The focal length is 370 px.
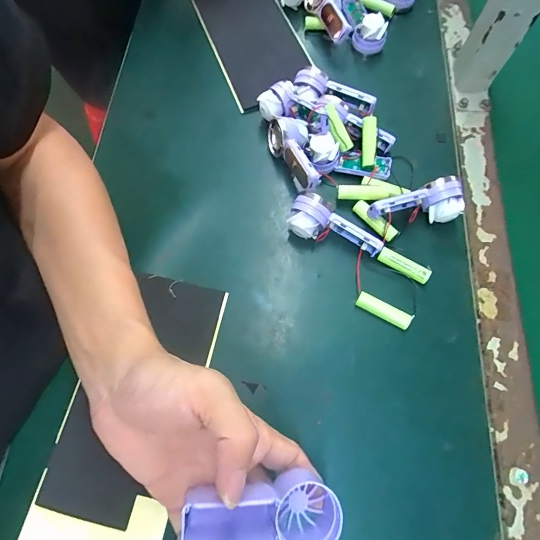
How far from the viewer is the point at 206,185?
40.1 cm

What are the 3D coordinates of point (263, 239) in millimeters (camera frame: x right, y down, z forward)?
(-7, -31, 381)

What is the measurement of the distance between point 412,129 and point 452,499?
388 millimetres

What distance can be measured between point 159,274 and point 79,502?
192 mm

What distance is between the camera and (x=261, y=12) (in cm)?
53.1

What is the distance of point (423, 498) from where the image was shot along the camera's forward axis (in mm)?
301

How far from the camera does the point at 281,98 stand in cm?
40.6

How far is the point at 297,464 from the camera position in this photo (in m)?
0.254

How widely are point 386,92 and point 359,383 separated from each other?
1.219 feet

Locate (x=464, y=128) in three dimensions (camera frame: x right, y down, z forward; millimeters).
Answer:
(222, -162, 427)

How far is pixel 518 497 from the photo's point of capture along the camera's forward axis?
299mm

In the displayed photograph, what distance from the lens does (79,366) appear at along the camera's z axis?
0.802 feet

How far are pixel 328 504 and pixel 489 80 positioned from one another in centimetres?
47.0

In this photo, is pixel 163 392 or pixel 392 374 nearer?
pixel 163 392

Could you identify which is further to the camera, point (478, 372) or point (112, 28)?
point (112, 28)

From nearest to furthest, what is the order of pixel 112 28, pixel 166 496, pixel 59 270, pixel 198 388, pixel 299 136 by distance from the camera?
1. pixel 198 388
2. pixel 166 496
3. pixel 59 270
4. pixel 299 136
5. pixel 112 28

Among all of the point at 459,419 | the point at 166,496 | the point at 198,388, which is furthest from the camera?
the point at 459,419

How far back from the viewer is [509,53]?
39.4 centimetres

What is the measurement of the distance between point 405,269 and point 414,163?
13.8cm

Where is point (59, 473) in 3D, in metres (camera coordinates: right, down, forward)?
(-0.171, 0.165, 0.301)

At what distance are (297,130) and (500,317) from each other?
0.891 ft

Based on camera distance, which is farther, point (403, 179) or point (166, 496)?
point (403, 179)

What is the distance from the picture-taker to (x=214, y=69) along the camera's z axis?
18.82 inches
